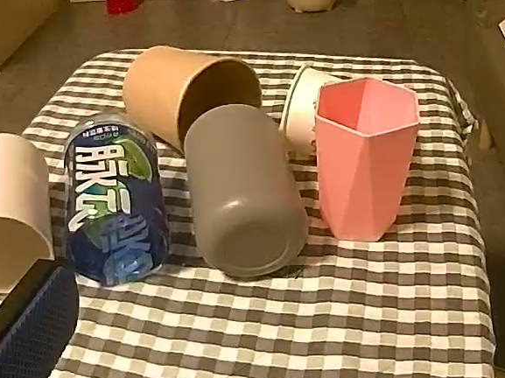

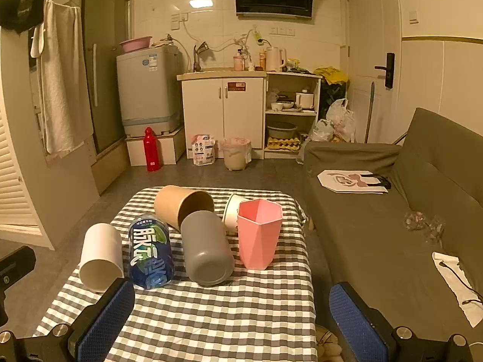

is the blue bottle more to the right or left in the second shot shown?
left

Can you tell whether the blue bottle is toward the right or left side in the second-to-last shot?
left

